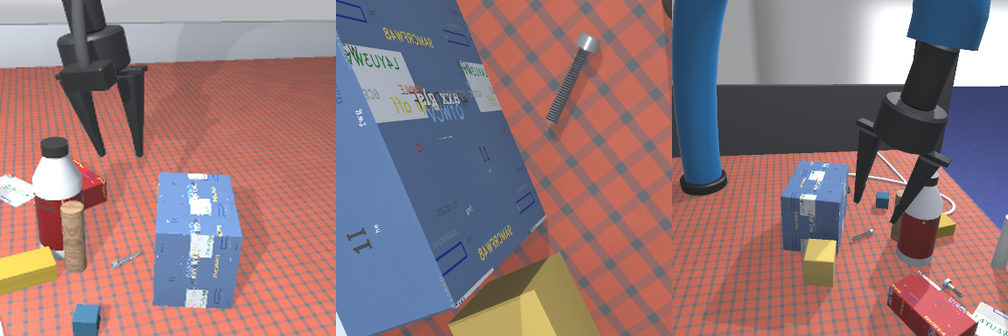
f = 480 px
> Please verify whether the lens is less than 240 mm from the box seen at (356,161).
Yes.
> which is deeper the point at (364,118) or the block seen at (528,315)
The block seen at (528,315).
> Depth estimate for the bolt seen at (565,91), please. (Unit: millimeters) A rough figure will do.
About 204 mm.
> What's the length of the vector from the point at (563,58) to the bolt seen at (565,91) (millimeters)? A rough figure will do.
About 16 mm.
